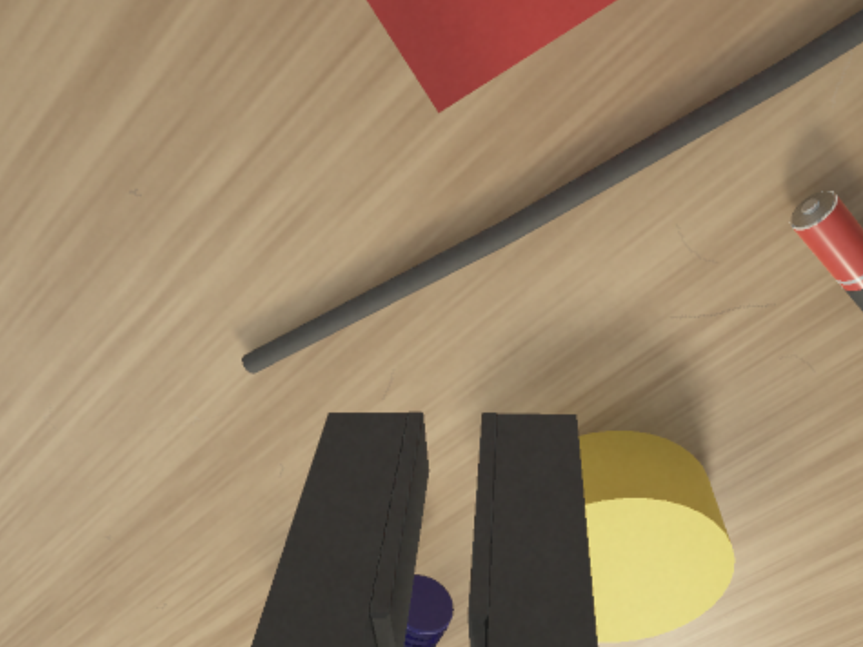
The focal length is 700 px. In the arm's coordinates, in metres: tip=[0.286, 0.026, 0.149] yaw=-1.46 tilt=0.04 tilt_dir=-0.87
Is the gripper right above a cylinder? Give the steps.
Cylinder: pixel (651, 535)
Spot straight below the gripper: (466, 265)
Error right in the image ≈ 0.044 m
Error up in the image ≈ -0.064 m
Image right, in the arm's axes = (cos(yaw), sin(yaw)) = (cos(-1.46), sin(-1.46)) = (0.111, -0.994)
Image up, in the arm's axes = (-sin(yaw), cos(yaw)) = (0.994, 0.111)
Move = error right · image right + error up · image up = 0.044 · (0.111, -0.994) + (-0.064) · (0.994, 0.111) = (-0.059, -0.051) m
New position = tip + move = (0.286, 0.026) + (-0.059, -0.051) = (0.227, -0.025) m
Distance to move = √((-0.059)² + (-0.051)²) = 0.078 m
Lined up (within 0.02 m)? 0.078 ≥ 0.02, so no
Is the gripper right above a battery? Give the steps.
Battery: pixel (862, 269)
Spot straight below the gripper: (466, 265)
Error right in the image ≈ 0.085 m
Error up in the image ≈ 0.003 m
Image right, in the arm's axes = (cos(yaw), sin(yaw)) = (cos(-1.46), sin(-1.46)) = (0.111, -0.994)
Image up, in the arm's axes = (-sin(yaw), cos(yaw)) = (0.994, 0.111)
Move = error right · image right + error up · image up = 0.085 · (0.111, -0.994) + 0.003 · (0.994, 0.111) = (0.012, -0.084) m
New position = tip + move = (0.286, 0.026) + (0.012, -0.084) = (0.298, -0.058) m
Distance to move = √(0.012² + (-0.084)²) = 0.085 m
Lined up (within 0.02 m)? 0.085 ≥ 0.02, so no
